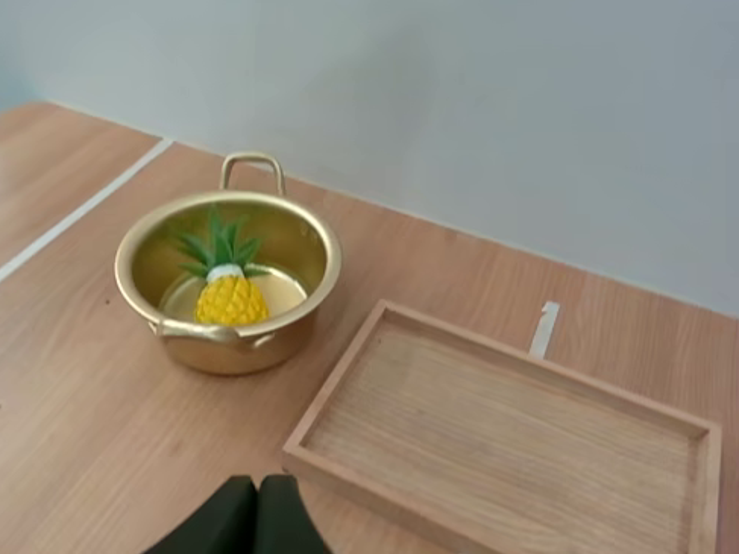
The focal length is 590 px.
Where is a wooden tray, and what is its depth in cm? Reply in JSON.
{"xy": [513, 463], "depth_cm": 39.9}
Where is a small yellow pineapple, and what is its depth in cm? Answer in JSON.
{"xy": [229, 293], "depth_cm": 43.8}
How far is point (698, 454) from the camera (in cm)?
40.4
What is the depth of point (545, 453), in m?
0.405
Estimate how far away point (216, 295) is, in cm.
43.8
